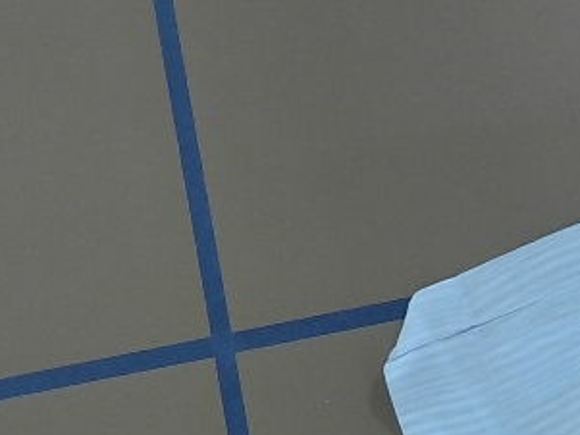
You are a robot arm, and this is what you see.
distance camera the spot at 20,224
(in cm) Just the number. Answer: 44.8
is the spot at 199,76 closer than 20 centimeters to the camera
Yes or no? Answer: No
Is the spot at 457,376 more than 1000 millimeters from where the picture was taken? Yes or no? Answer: No
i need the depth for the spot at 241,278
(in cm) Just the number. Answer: 43.6
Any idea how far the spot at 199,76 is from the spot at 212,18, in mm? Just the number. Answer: 32
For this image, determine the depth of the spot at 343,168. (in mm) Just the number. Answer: 446
